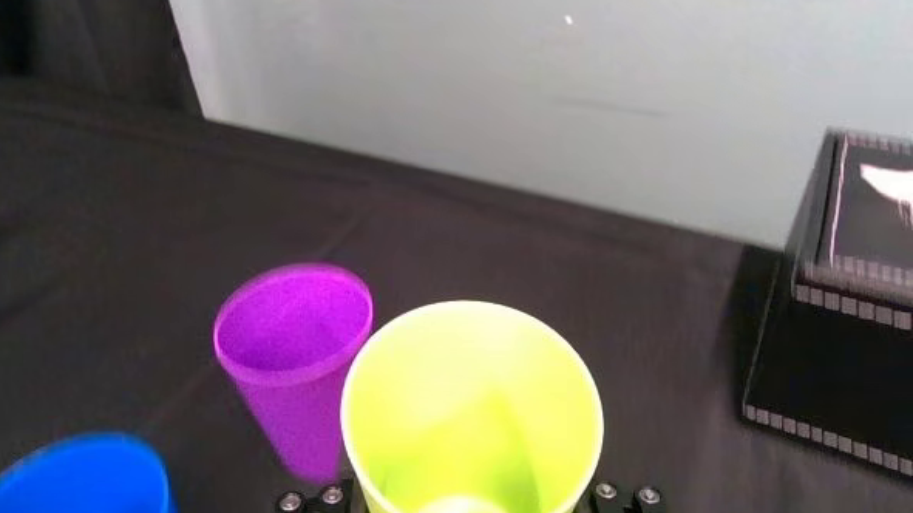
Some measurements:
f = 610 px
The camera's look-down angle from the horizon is 39°.
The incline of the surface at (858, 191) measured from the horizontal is 2°.
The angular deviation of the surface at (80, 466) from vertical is 6°.
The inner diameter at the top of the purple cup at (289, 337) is 5.9 cm.
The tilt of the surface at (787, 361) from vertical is 1°.
